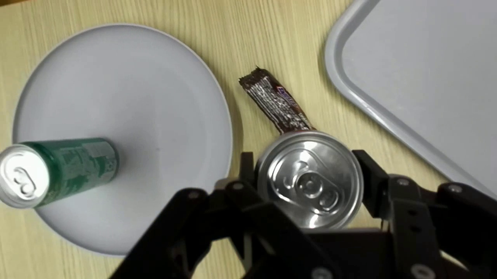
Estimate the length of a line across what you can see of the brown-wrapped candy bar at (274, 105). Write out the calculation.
True size ≈ 3.3 cm
Edge pixels: (265, 113), (289, 93)
Size in pixels = √((289 − 265)² + (113 − 93)²) = 31 px
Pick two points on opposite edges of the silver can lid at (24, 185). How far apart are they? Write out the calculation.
True size ≈ 5.1 cm
Edge pixels: (24, 145), (24, 207)
Size in pixels = 207 − 145 = 62 px
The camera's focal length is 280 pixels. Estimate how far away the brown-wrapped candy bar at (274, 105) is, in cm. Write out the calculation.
Distance from the camera = focal length × true size ÷ size in pixels = 280 × 3.3 ÷ 31 = 29.8 cm
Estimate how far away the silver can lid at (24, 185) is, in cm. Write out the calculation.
Distance from the camera = focal length × true size ÷ size in pixels = 280 × 5.1 ÷ 62 = 23.0 cm
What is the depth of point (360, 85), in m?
0.316
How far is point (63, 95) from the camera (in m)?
0.342
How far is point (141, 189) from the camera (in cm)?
33.1
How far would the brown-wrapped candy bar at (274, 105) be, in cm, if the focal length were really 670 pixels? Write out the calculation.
Distance from the camera = focal length × true size ÷ size in pixels = 670 × 3.3 ÷ 31 = 71.3 cm
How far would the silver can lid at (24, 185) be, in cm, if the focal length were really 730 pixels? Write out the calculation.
Distance from the camera = focal length × true size ÷ size in pixels = 730 × 5.1 ÷ 62 = 60.0 cm
